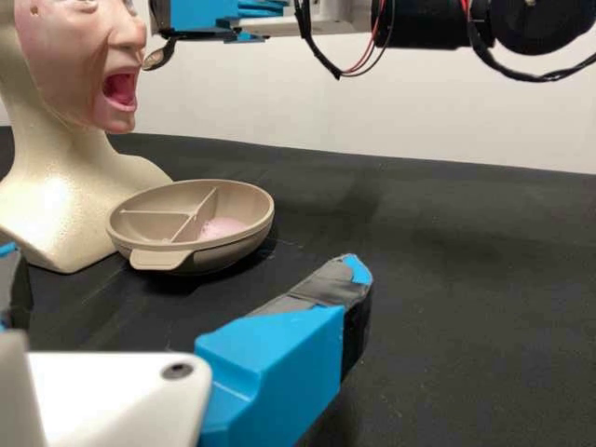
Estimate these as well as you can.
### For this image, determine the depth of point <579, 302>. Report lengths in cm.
Around 36.6 cm.

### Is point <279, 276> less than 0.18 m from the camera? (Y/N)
N

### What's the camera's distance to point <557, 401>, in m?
The camera is 0.281 m from point <557, 401>.

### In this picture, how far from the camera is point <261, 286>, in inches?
It's roughly 15.8 in from the lens.

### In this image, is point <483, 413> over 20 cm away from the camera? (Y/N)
Y

